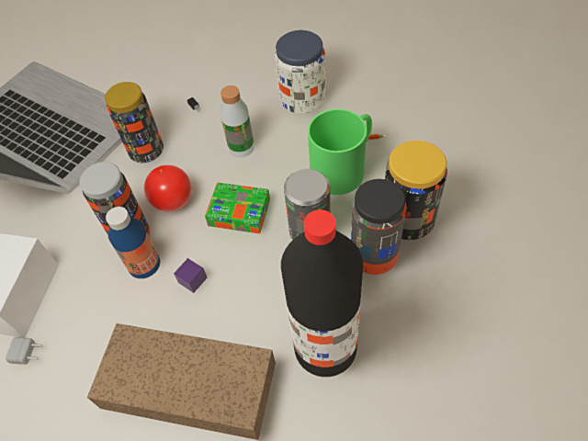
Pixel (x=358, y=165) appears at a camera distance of 35.7 inches.
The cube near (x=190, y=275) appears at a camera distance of 33.2 inches.
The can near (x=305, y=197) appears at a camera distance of 31.4 inches.
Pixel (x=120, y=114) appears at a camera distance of 35.9 inches.
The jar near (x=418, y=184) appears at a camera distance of 30.4 inches.
